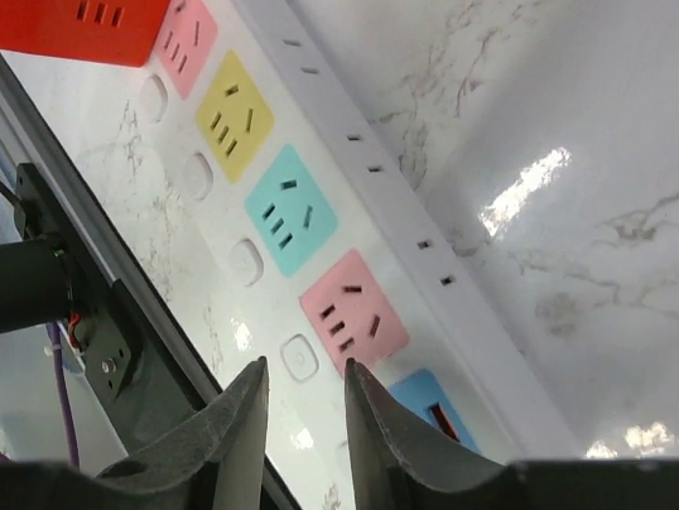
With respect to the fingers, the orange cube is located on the left.
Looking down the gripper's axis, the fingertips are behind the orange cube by 0.106 m.
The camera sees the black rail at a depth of 0.339 m.
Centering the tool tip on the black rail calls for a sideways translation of 0.117 m left.
